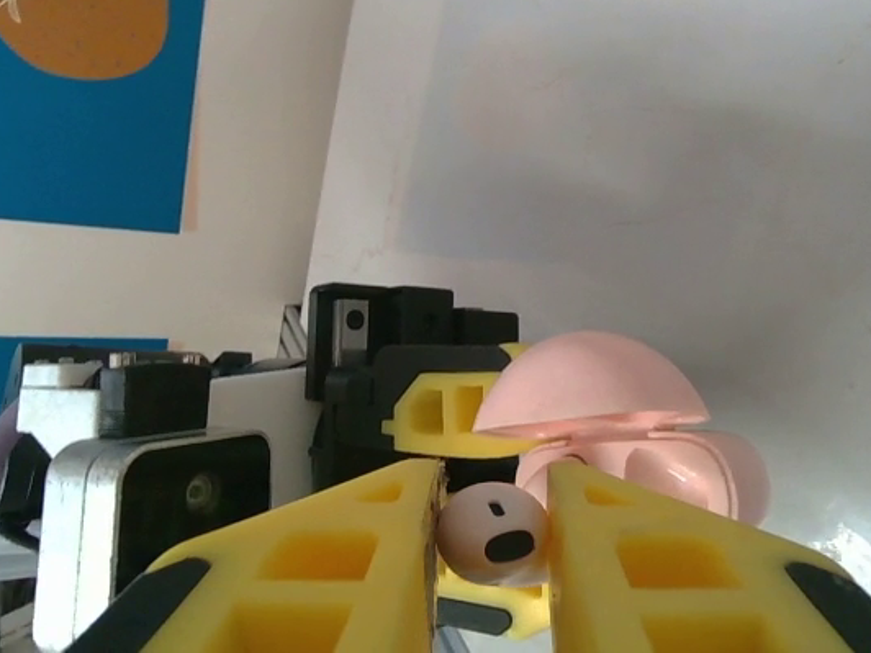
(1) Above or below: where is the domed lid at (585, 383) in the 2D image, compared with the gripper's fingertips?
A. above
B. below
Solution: A
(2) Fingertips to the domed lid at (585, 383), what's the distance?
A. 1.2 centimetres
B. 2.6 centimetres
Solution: B
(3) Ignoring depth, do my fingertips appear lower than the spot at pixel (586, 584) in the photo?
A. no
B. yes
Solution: A
